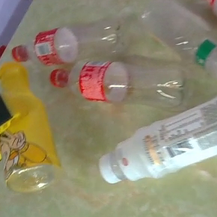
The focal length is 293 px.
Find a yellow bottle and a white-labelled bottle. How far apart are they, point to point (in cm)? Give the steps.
Yellow bottle: at (23, 139), depth: about 35.7 cm
White-labelled bottle: at (183, 136), depth: about 32.4 cm
Offset across the image: about 19.3 cm
Depth offset = 35.7 - 32.4 = 3.3 cm
Straight-line distance = sqrt(offset across the image^2 + depth offset^2) = sqrt(19.3^2 + 3.3^2) = 19.6 cm
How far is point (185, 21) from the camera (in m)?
0.393
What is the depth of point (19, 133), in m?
0.361
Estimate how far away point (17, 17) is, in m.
0.718
